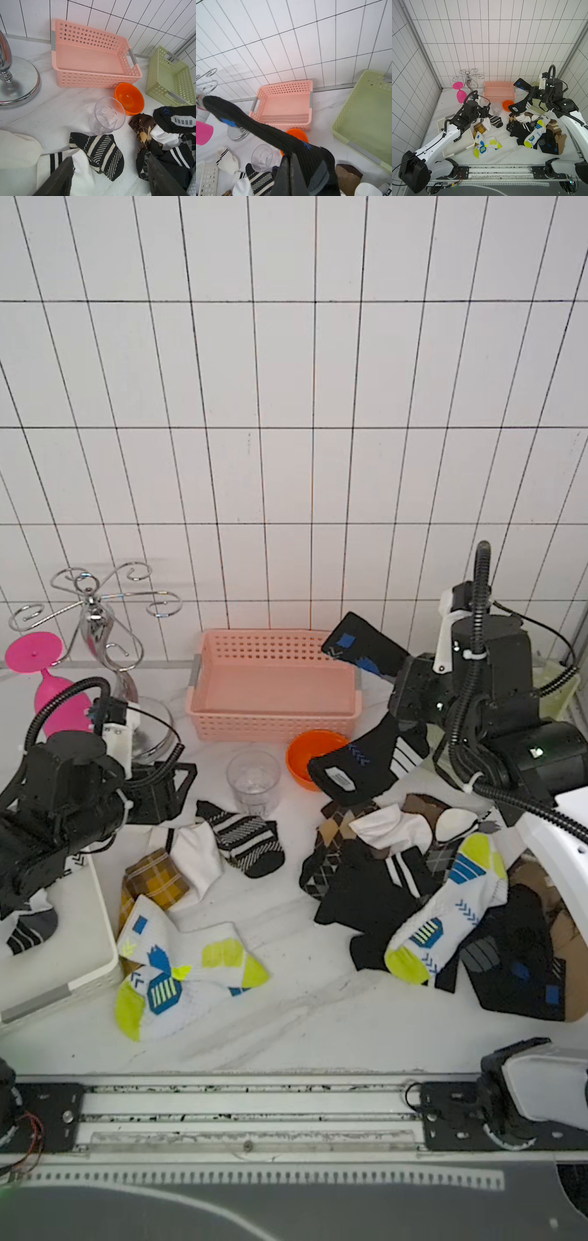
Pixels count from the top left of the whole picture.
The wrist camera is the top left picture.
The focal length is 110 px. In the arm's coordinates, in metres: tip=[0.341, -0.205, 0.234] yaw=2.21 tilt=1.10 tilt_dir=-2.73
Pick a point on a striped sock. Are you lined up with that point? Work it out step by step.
Striped sock: pixel (101, 152)
Spot straight below the gripper: (69, 170)
Gap right in the image ≈ 0.070 m
Gap up in the image ≈ 0.035 m
Image right, in the arm's axes = (cos(yaw), sin(yaw)) = (cos(2.21), sin(2.21)) = (-0.597, 0.803)
Image up, in the arm's axes = (-sin(yaw), cos(yaw)) = (-0.803, -0.597)
Move = gap right * image right + gap up * image up = 0.070 * (-0.597, 0.803) + 0.035 * (-0.803, -0.597) = (-0.070, 0.035) m
Goal = tip + move = (0.341, -0.205) + (-0.070, 0.035) = (0.271, -0.170) m
Distance to move = sqrt((-0.070)^2 + 0.035^2) = 0.078 m
Lined up (within 0.02 m)? 0.078 >= 0.02, so no
